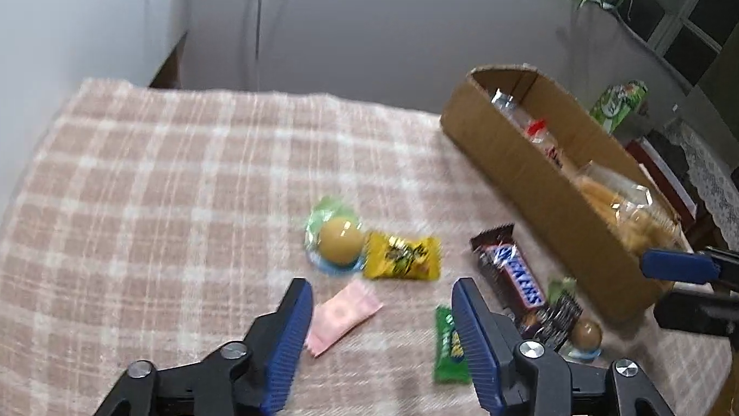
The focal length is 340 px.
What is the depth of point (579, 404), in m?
0.061
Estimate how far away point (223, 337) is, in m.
0.139
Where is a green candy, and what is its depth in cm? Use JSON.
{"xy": [448, 349], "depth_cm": 16.8}
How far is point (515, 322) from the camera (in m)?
0.193
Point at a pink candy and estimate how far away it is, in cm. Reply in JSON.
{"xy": [342, 315], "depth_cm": 16.5}
